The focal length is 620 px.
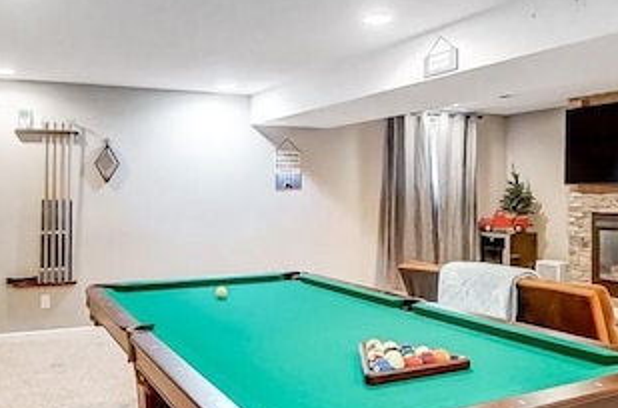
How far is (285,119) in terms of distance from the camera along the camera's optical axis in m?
5.78

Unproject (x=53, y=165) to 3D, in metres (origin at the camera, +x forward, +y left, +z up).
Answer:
(5.48, 2.29, 0.34)

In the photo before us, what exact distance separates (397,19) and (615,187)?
3.90m

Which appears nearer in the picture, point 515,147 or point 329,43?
point 329,43

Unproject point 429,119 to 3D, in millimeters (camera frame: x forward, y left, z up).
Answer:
(7289, -1399, 988)

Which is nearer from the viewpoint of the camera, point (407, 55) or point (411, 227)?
point (407, 55)

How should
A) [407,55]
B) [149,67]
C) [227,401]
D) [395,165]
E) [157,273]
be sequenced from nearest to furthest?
[227,401]
[407,55]
[149,67]
[157,273]
[395,165]

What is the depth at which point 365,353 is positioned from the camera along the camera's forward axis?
1.99 metres

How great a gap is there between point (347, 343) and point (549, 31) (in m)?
1.84

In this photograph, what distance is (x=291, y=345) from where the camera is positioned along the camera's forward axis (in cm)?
229

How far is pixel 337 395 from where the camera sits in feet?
5.67

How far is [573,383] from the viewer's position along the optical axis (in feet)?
5.80

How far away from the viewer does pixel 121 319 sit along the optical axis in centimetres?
257

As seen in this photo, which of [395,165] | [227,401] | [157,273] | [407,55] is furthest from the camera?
[395,165]

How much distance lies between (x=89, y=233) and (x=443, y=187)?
3995 mm

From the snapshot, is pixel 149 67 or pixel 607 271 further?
pixel 607 271

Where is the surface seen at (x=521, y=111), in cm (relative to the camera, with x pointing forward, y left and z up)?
(771, -261, 114)

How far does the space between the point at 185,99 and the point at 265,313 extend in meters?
3.63

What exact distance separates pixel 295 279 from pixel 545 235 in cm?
466

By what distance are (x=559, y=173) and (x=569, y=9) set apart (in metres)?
4.81

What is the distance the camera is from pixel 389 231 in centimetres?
701

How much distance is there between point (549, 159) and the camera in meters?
7.53

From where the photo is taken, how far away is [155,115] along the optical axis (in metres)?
5.90
